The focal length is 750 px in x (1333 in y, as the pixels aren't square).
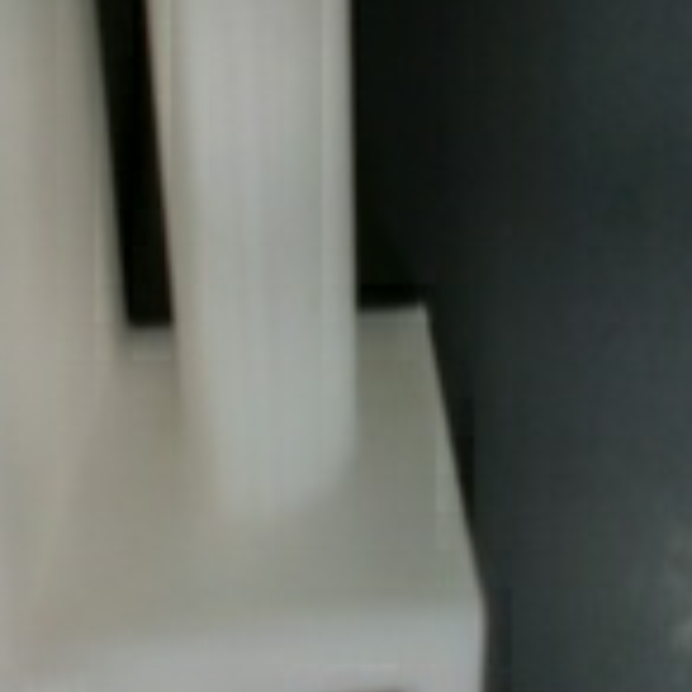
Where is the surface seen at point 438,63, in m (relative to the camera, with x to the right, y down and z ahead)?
(0.009, -0.016, 0.073)

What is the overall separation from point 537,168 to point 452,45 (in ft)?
0.04

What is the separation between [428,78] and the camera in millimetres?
74

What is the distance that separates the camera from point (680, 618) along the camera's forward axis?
91 mm

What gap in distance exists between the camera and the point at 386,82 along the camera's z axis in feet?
0.24

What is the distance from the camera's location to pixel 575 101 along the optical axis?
0.245 ft

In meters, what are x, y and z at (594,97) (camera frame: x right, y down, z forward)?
(0.025, -0.014, 0.075)

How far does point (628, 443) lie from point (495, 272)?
20mm

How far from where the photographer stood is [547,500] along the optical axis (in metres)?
0.09

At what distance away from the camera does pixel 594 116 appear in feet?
0.25

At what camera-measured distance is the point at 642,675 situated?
3.65 inches

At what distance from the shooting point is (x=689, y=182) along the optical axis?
78 millimetres

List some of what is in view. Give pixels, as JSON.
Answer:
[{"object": "panel", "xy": [163, 447]}]
